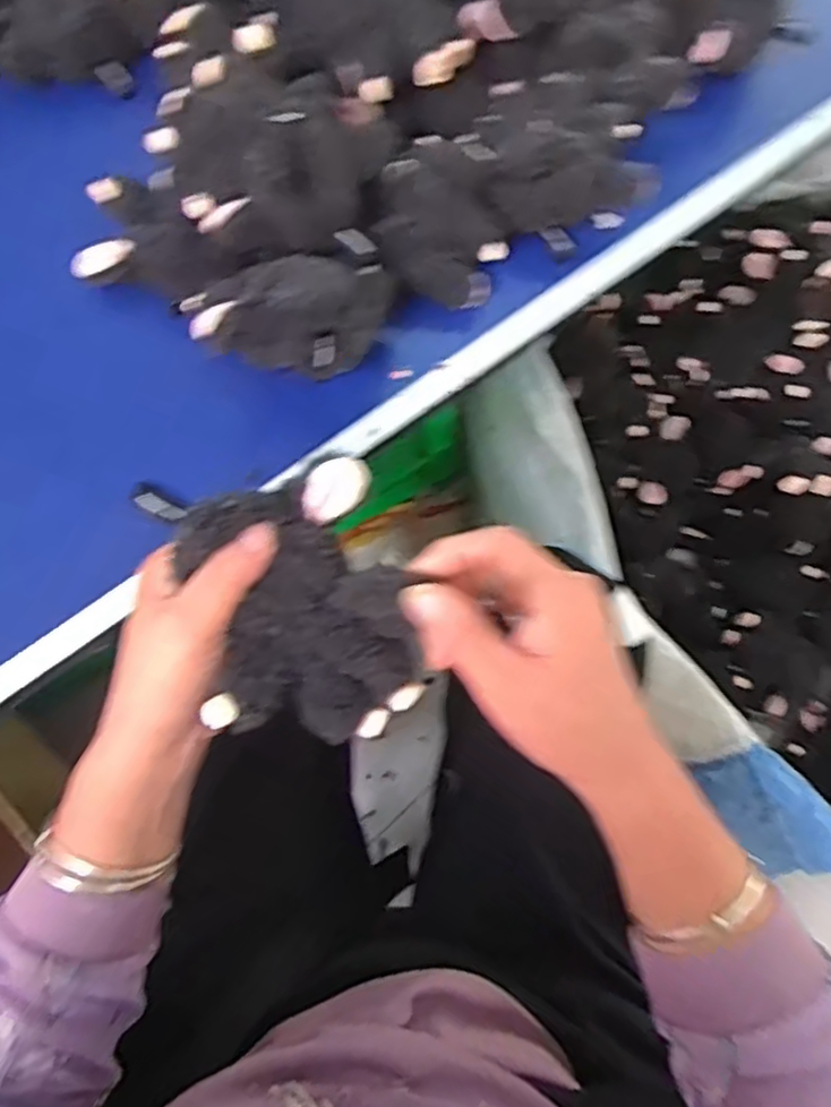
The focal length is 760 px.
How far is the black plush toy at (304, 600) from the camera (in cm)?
36.7
